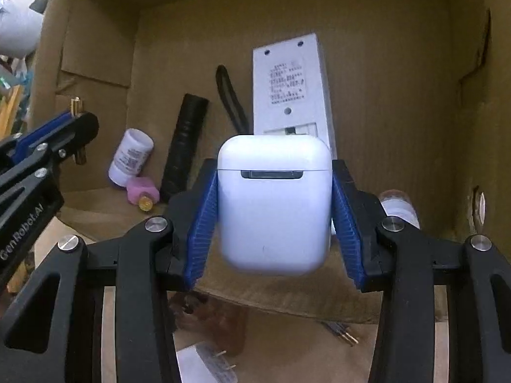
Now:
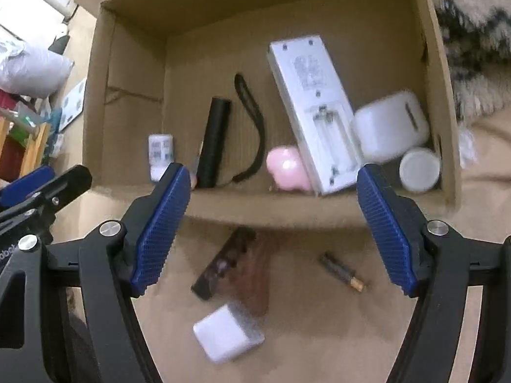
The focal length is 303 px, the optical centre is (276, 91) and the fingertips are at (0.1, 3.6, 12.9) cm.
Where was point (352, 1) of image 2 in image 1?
out of view
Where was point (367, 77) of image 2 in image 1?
[380, 91]
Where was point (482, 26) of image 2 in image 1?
out of view
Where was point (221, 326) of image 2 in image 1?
[189, 369]
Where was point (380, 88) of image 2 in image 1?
[393, 108]
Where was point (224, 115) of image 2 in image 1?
[196, 119]
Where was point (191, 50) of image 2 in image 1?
[168, 28]
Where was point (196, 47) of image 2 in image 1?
[175, 25]
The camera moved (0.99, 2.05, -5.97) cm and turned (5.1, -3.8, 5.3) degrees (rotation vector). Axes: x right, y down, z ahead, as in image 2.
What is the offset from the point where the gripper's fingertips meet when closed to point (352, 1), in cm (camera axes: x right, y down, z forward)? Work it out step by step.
Same point in image 1: out of view, so can't triangulate
Depth ≈ 25.4 cm
Right of the camera ≈ 6.8 cm
Down from the camera ≈ -8.0 cm
From the fingertips = (right, down, depth) - fingertips = (6.8, -8.0, 25.4) - (0.1, 3.6, 12.9) = (6.7, -11.6, 12.5) cm
Between the fingers? no
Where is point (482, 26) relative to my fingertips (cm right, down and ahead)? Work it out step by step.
Same point in image 1: out of view, so can't triangulate
Depth ≈ 17.4 cm
Right of the camera ≈ 14.6 cm
Down from the camera ≈ -4.6 cm
From the fingertips = (right, down, depth) - fingertips = (14.6, -4.6, 17.4) - (0.1, 3.6, 12.9) = (14.5, -8.2, 4.5) cm
Between the fingers? no
